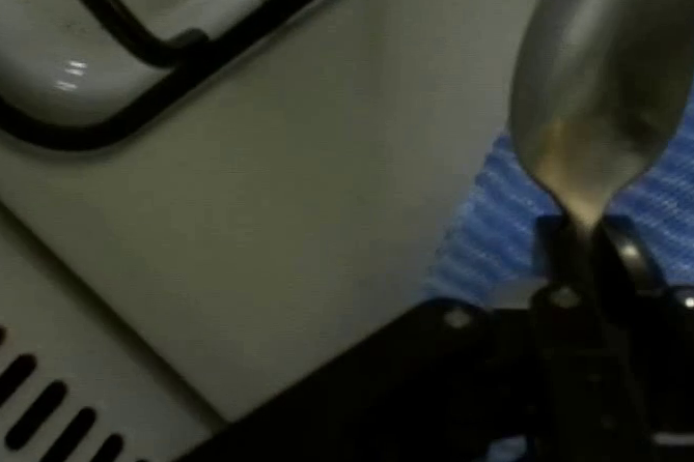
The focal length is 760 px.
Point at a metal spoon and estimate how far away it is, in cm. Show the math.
Location: (608, 51)
Opposite edges: (526, 34), (688, 95)
Size in the image = sqrt((688 - 526)^2 + (95 - 34)^2) = 173 px
Physical size: about 3.7 cm
Distance from the camera = focal length * physical size / size in the image = 760 * 3.7 / 173 = 16.3 cm
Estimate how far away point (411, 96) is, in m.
0.205
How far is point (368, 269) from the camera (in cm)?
22.3
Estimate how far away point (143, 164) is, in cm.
21.1
